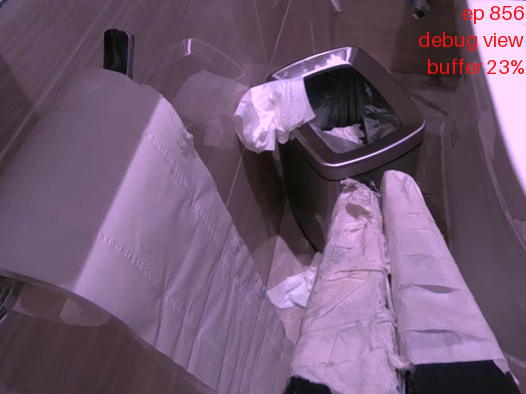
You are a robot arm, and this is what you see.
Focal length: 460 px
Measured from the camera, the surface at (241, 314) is 35 cm away.
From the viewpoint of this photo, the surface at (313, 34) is 105 cm away.
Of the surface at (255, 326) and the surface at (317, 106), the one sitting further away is the surface at (317, 106).
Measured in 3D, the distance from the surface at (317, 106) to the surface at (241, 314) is 49 cm.
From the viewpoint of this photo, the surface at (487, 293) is 70 cm away.
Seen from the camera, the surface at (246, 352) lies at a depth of 37 cm.
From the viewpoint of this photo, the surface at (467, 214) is 76 cm away.
